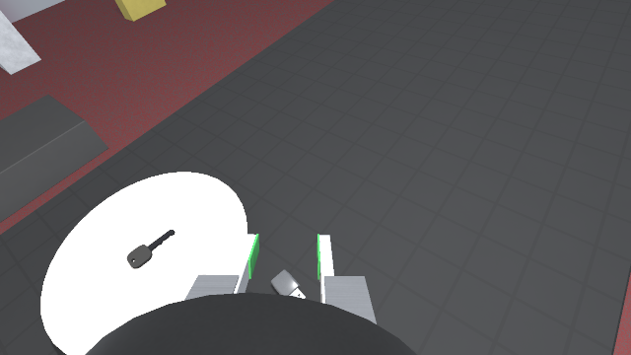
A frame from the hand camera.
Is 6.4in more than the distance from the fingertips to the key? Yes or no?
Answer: no
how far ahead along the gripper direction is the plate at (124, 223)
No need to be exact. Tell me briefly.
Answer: 8in more.
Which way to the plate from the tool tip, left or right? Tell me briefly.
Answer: Left, no doubt.
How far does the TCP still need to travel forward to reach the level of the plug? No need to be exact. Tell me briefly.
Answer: Approx. 4in.
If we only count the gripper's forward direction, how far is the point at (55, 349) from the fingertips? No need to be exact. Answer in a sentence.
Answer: The point at (55, 349) is 4in ahead.
